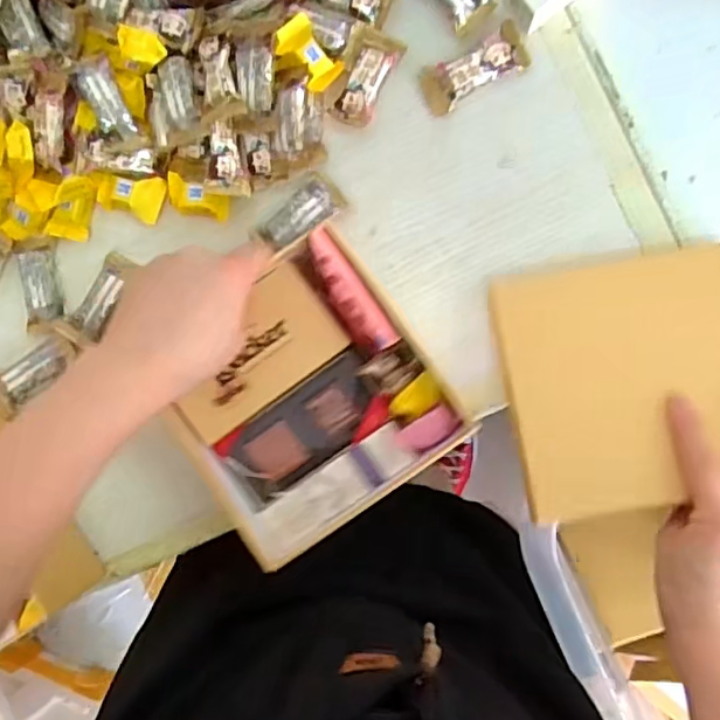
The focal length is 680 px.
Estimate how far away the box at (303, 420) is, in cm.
45.1
